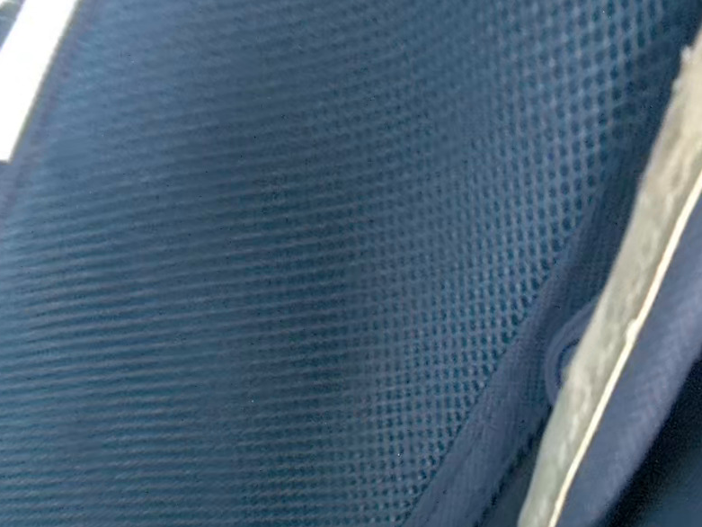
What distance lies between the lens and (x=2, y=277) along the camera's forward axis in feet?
0.49

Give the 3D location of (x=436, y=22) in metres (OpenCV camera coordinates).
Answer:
(0.014, -0.033, 0.097)

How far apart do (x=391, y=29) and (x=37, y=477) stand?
0.11 metres

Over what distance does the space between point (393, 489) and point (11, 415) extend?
0.278 ft

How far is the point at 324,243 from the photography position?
0.371 feet

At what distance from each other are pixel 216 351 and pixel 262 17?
0.06 m

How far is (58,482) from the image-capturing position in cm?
14.4

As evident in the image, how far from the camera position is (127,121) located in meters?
0.13

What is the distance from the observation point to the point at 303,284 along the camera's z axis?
0.12m

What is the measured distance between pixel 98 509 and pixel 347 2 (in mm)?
106

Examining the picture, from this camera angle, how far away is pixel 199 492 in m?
0.13

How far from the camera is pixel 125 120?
0.13 metres

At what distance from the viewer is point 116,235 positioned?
134 mm

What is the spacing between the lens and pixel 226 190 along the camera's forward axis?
12.2 centimetres

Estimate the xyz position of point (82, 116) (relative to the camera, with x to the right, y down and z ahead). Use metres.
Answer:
(-0.046, -0.023, 0.137)

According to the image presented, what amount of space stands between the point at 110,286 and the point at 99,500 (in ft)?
0.14

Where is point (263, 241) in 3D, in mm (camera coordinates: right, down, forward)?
(-14, -3, 119)
